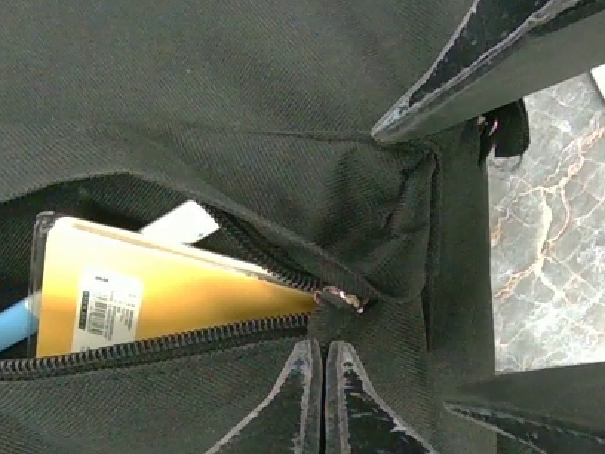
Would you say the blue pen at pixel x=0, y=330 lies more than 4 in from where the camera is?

yes

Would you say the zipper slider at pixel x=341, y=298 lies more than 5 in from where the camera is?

yes

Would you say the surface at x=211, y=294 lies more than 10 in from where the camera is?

no

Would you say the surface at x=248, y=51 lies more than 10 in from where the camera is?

no

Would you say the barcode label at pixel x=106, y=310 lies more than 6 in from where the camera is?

yes

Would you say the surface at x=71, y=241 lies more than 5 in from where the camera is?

yes

